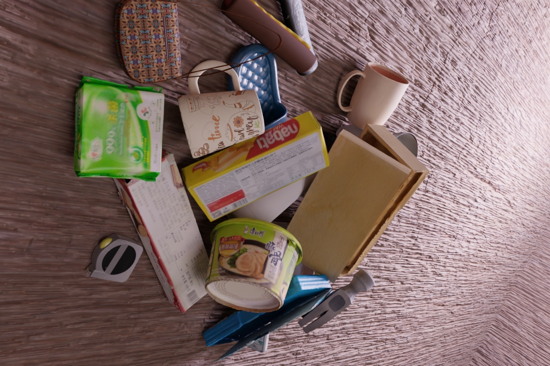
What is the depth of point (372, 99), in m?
0.780
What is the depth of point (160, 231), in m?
0.655
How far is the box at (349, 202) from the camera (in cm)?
78.6
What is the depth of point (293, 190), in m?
0.759
